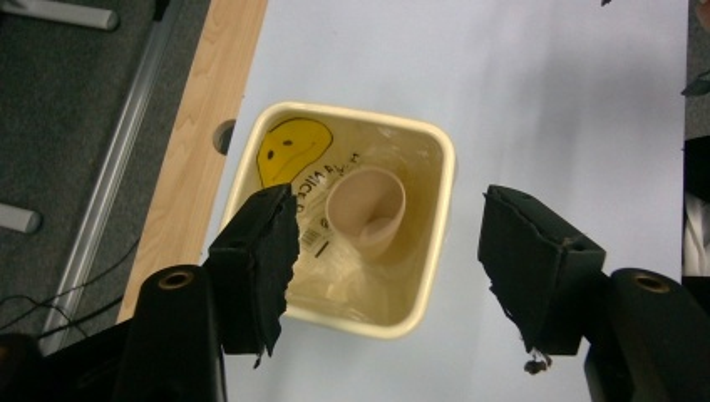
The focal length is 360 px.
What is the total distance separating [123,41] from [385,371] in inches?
59.18

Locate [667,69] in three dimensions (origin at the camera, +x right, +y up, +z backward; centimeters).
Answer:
(34.7, 14.7, -40.1)

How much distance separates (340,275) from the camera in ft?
1.30

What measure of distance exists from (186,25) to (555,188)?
1368mm

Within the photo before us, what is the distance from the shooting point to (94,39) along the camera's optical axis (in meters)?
1.34

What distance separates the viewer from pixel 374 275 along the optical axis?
38.7 cm

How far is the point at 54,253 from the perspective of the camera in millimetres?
1178

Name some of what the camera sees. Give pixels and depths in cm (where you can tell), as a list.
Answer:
- tan paper cup (365, 208)
- bin (444, 159): 26.0 cm

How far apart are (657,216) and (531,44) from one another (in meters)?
0.23

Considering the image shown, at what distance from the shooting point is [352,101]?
0.45 meters

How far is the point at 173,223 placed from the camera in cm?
46.3

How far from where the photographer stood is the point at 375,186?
344mm

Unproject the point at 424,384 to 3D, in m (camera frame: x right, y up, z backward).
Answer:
(0.070, -0.185, -0.366)

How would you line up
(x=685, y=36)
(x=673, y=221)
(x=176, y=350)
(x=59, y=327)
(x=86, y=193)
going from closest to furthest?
1. (x=176, y=350)
2. (x=673, y=221)
3. (x=685, y=36)
4. (x=59, y=327)
5. (x=86, y=193)

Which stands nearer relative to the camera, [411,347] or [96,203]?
[411,347]

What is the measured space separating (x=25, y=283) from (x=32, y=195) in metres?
0.30

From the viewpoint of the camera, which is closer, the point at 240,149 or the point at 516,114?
the point at 516,114

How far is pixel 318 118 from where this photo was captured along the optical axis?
0.957 ft
